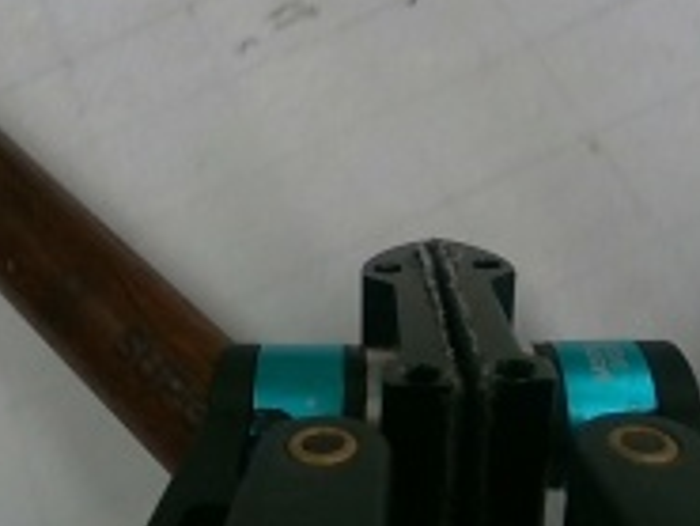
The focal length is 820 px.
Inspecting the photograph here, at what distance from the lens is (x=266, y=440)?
68 millimetres

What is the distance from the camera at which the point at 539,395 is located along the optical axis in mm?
73

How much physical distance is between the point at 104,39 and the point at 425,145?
0.211ft

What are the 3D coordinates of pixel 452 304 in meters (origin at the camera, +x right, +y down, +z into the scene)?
(0.011, 0.005, 0.089)

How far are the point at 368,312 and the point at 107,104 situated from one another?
0.073m

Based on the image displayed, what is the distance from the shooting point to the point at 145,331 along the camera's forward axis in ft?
0.362

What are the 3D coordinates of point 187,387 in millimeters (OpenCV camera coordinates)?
(-20, 15, 99)

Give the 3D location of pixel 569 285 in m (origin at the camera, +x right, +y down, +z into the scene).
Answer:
(0.030, 0.003, 0.114)

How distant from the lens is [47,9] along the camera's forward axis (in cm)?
15.6

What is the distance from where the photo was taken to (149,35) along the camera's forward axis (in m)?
0.149

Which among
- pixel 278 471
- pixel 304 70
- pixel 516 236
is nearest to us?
pixel 278 471

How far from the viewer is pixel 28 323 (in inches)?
4.73

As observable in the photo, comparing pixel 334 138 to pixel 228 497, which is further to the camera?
pixel 334 138

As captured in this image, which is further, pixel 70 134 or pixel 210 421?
pixel 70 134

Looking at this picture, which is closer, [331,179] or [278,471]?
[278,471]

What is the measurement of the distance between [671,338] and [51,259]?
0.086 meters

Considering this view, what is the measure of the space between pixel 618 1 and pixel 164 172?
0.259 ft

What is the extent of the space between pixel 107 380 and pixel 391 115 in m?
0.060

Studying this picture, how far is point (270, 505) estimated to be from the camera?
60 mm

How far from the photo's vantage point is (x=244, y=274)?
12.4 centimetres

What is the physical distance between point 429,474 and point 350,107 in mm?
74

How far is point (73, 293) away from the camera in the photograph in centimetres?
11.4

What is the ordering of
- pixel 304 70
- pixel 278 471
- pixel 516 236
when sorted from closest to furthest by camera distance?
pixel 278 471 < pixel 516 236 < pixel 304 70
